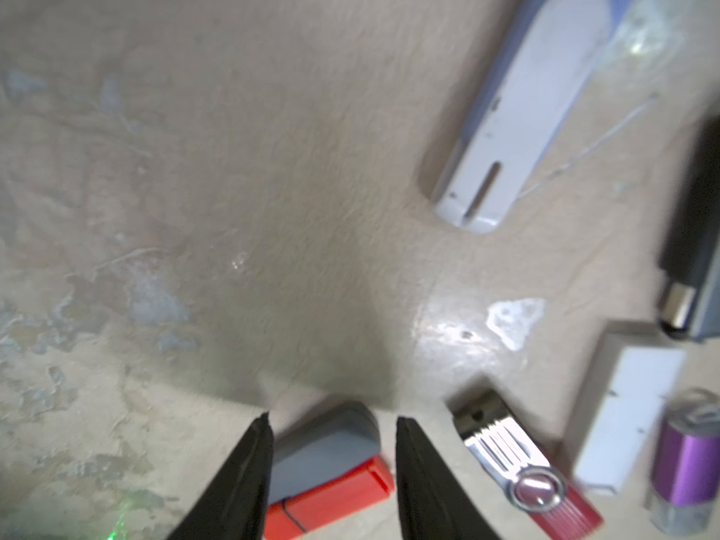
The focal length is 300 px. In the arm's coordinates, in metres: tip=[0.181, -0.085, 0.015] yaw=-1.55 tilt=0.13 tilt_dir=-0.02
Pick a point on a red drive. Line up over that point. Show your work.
Red drive: pixel (357, 490)
Going straight down, the gripper lands at: (342, 433)
Gap right in the image ≈ 0.005 m
Gap up in the image ≈ -0.025 m
Image right, in the arm's axes = (cos(yaw), sin(yaw)) = (cos(-1.55), sin(-1.55)) = (0.021, -1.000)
Image up, in the arm's axes = (-sin(yaw), cos(yaw)) = (1.000, 0.021)
Move = gap right × image right + gap up × image up = 0.005 × (0.021, -1.000) + (-0.025) × (1.000, 0.021) = (-0.025, -0.006) m
New position = tip + move = (0.181, -0.085) + (-0.025, -0.006) = (0.156, -0.091) m
Distance to move = √((-0.025)² + (-0.006)²) = 0.026 m
Already lined up (within 0.02 m)? 0.026 ≥ 0.02, so no
